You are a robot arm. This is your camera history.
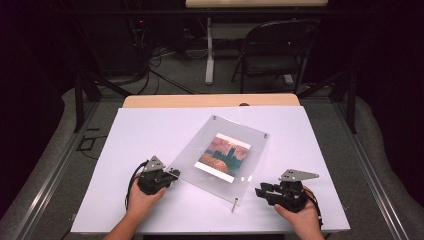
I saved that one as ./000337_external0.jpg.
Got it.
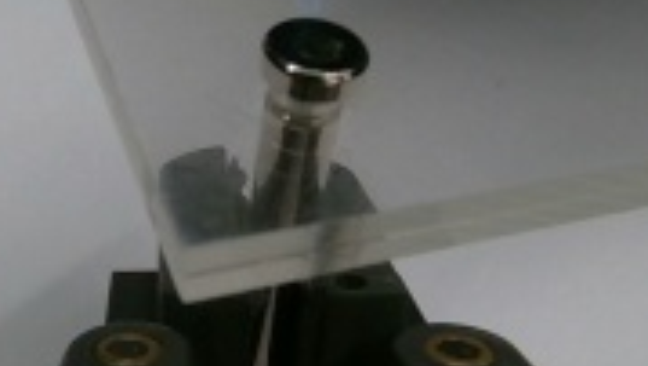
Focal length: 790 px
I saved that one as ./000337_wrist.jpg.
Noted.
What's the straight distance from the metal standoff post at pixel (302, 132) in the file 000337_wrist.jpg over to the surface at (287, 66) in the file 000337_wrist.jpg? 7 millimeters
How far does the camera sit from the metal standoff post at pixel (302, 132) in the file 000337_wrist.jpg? 84 millimeters
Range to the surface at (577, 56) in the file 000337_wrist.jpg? 179 millimeters
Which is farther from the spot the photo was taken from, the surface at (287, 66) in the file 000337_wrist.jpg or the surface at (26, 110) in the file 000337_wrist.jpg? the surface at (26, 110) in the file 000337_wrist.jpg
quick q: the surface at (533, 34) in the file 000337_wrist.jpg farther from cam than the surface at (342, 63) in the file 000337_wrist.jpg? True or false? true
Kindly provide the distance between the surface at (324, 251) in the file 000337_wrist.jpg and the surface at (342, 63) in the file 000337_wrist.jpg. 20 millimeters
